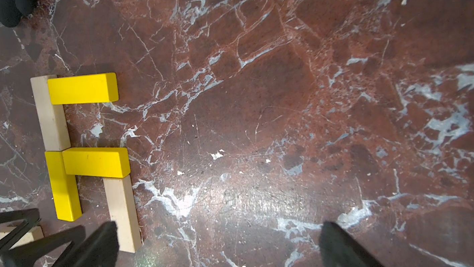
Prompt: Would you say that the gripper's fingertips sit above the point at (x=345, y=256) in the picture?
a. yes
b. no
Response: a

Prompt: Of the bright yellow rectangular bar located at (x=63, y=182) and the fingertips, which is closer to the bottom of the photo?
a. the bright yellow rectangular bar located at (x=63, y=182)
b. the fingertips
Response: b

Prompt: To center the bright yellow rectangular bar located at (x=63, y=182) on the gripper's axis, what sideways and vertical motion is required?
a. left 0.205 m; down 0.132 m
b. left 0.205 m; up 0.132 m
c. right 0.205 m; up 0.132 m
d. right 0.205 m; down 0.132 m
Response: a

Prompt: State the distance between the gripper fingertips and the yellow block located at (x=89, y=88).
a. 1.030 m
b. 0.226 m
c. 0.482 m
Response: b

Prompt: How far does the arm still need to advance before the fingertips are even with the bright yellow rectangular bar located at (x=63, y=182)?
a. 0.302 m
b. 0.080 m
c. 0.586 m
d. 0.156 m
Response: d

